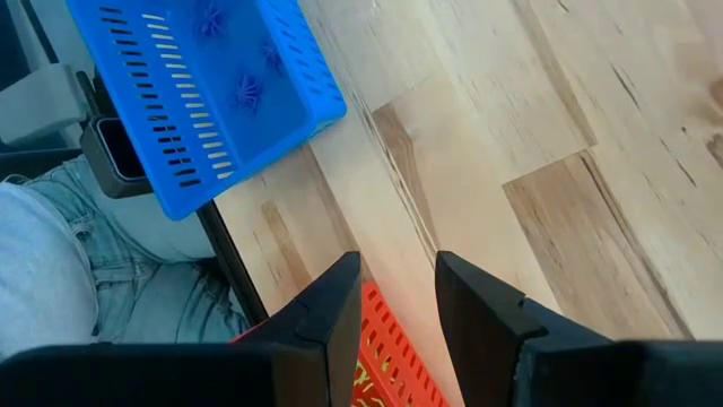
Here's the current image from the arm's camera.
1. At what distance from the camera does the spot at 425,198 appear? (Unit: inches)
7.7 inches
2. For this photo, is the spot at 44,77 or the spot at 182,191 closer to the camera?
the spot at 182,191
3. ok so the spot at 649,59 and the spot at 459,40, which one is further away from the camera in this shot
the spot at 459,40
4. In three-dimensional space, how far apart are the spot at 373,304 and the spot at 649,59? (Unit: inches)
6.6 inches
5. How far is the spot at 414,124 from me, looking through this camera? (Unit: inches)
7.5 inches
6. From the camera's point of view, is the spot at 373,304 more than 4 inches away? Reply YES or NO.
YES
